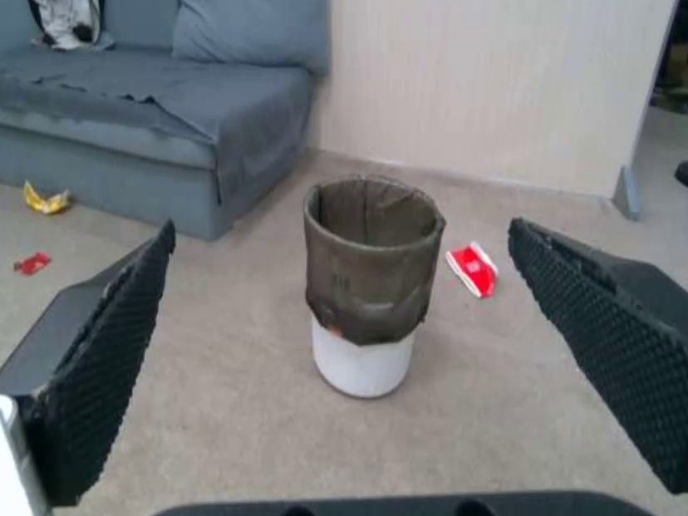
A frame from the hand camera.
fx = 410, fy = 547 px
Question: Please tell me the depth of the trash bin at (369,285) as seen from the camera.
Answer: 71.0 centimetres, roughly.

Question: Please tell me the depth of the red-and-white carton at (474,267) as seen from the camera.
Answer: 112.7 centimetres, roughly.

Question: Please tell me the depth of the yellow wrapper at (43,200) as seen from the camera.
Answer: 135.5 centimetres, roughly.

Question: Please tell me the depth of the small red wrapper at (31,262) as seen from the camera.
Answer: 109.2 centimetres, roughly.

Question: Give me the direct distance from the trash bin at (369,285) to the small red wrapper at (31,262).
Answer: About 92.6 centimetres apart.

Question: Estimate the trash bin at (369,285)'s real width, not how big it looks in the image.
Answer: I'd say 22.9 centimetres.

